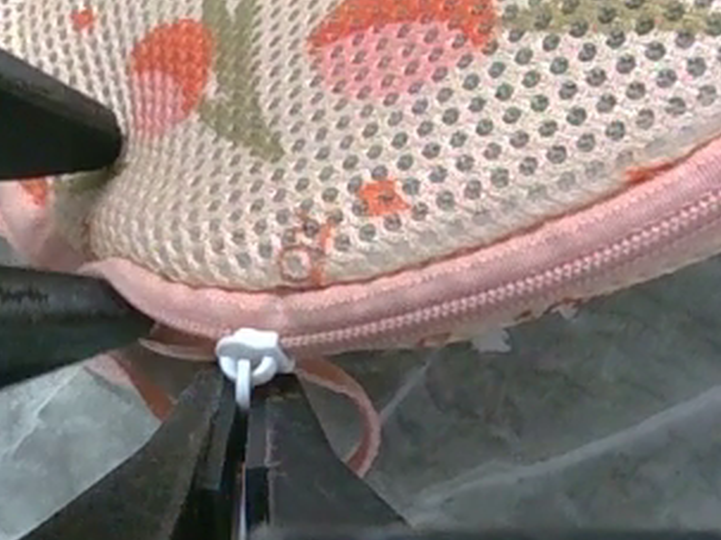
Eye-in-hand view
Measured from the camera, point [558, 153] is 12 cm away.
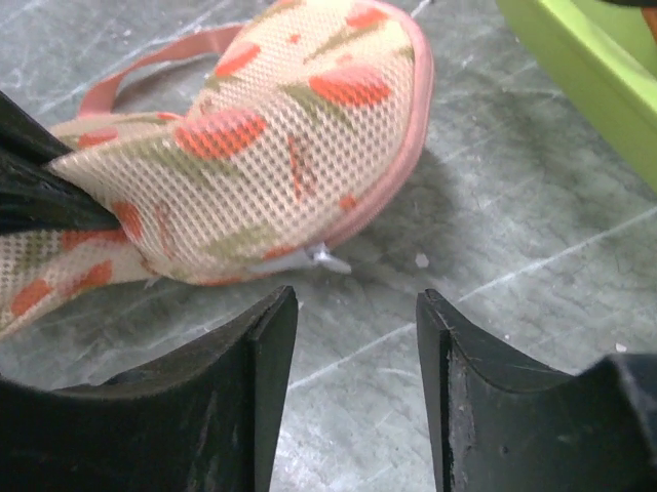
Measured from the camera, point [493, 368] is 8 cm away.
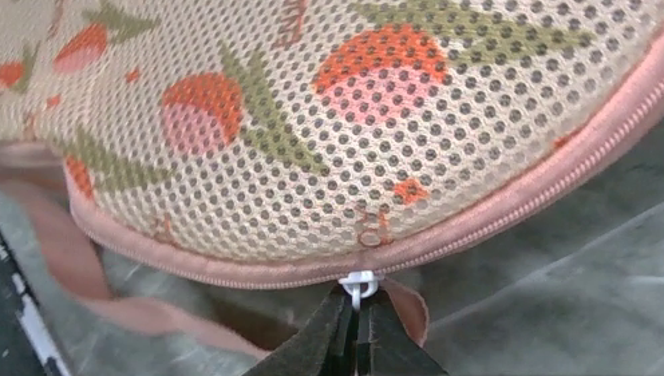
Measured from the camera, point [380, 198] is 12 cm away.
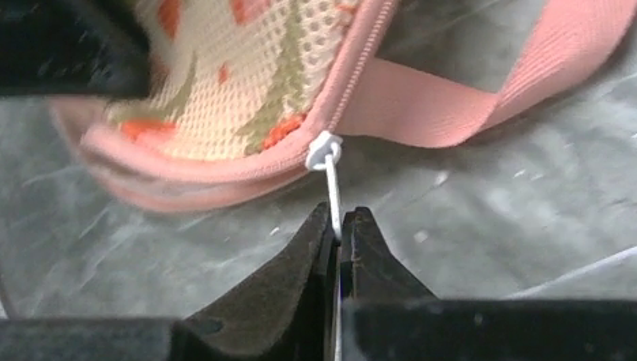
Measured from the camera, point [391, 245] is 17 cm away.
